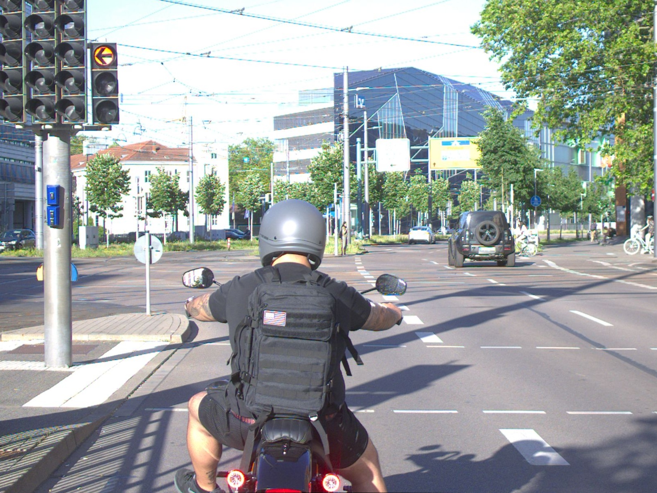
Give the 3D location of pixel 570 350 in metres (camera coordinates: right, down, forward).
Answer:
(2.93, 1.25, 17.05)

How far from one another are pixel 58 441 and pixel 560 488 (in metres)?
3.18

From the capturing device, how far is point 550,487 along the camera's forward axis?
8277mm

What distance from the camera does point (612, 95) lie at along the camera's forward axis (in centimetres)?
6752

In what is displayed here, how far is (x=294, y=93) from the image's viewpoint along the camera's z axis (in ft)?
137

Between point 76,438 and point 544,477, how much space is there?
118 inches

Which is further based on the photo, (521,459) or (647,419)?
(647,419)

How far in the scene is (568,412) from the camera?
11.4m

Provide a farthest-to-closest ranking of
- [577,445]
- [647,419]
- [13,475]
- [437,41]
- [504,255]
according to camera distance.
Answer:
1. [504,255]
2. [437,41]
3. [647,419]
4. [577,445]
5. [13,475]

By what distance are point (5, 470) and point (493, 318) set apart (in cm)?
1450

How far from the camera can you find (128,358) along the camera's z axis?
50.2ft

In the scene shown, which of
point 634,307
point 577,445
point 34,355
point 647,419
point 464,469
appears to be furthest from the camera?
point 634,307

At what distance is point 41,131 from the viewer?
1389 cm

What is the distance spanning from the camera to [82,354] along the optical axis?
14.1 m

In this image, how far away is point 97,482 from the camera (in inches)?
326

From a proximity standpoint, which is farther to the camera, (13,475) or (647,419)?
(647,419)

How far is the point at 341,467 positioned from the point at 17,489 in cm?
265

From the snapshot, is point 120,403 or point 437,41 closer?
point 120,403

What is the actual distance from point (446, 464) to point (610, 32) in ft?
179

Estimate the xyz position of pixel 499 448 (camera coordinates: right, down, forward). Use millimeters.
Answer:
(1158, 1358, 9514)

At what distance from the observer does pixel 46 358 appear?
49.9 feet

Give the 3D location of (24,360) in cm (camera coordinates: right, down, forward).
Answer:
(-320, 119, 1479)

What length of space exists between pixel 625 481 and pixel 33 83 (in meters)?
7.53
